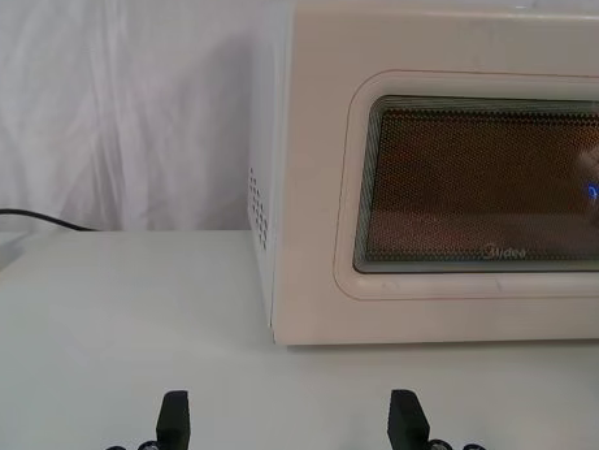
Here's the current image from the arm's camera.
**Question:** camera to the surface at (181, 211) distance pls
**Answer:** 68.3 cm

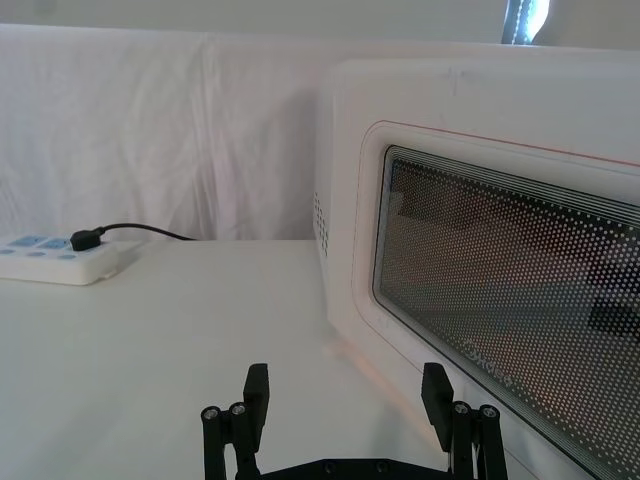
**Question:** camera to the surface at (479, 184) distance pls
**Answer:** 21.8 cm

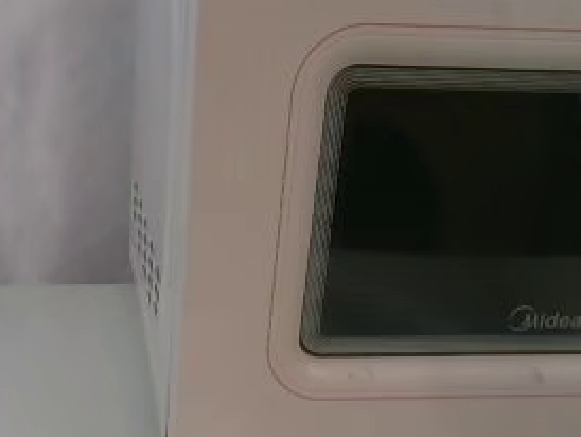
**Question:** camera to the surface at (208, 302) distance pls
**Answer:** 34.5 cm

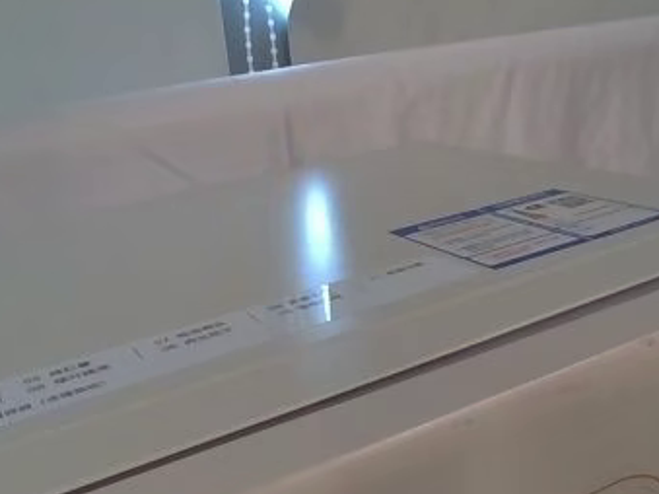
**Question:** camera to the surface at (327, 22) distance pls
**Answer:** 82.1 cm

